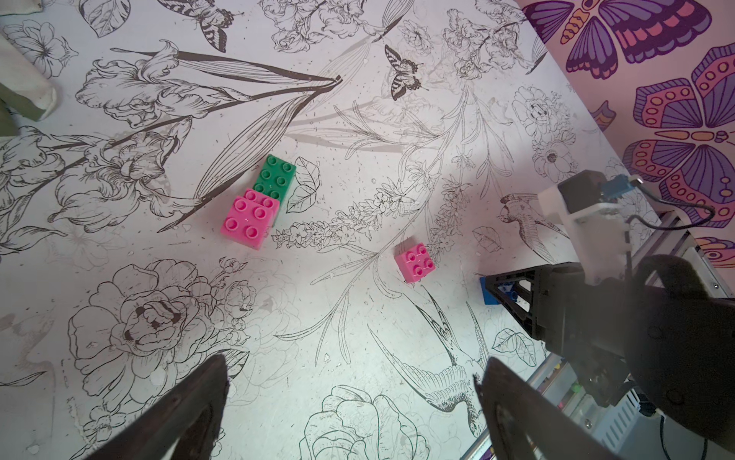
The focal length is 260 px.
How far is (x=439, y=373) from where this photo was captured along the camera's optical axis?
279 millimetres

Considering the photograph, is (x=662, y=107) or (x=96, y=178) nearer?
(x=96, y=178)

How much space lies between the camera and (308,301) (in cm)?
26.0

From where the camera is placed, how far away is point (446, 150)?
0.366m

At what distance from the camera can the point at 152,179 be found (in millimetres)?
249

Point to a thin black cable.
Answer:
[676, 226]

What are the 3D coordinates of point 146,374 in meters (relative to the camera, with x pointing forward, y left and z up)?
(0.210, 0.171, -0.114)

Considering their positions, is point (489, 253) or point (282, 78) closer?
point (282, 78)

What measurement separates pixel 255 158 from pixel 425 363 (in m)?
0.279

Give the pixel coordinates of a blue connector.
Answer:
[618, 187]

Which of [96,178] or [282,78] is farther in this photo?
[282,78]

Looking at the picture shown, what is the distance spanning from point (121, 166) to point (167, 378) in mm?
186

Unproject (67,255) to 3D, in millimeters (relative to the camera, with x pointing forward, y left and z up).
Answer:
(216, 241, -24)

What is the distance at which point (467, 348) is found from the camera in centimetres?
29.6

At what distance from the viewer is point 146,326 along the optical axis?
21.9 centimetres

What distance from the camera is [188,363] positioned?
220 millimetres

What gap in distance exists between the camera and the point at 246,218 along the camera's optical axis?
20.8 cm

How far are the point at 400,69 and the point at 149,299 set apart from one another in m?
0.400

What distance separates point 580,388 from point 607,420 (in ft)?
0.164
